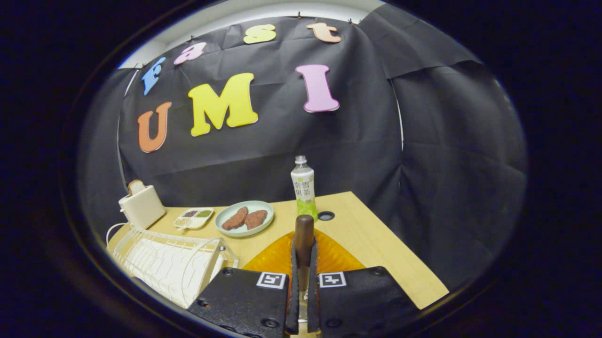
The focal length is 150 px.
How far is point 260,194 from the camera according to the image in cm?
65.0

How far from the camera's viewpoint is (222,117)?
0.55 metres

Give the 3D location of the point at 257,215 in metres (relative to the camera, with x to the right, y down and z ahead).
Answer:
(-0.145, 0.150, 0.435)

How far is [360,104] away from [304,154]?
1.211 feet

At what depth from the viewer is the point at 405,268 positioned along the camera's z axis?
0.586 ft

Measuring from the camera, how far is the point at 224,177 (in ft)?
2.01

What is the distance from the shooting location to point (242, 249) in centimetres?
30.4

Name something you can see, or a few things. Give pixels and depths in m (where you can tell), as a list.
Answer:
- orange plate (336, 256)
- table (376, 234): 0.303 m
- spoon (304, 239)

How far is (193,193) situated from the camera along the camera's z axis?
605mm

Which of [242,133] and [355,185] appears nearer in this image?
[242,133]

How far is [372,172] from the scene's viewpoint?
674 millimetres

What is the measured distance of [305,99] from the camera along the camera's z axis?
0.57 meters

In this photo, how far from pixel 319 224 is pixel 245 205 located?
0.28 meters

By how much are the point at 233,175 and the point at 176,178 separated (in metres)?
0.36

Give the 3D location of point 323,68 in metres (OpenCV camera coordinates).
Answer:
(0.085, -0.548, 0.529)

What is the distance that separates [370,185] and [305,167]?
0.47 metres

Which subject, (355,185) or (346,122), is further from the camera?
(355,185)
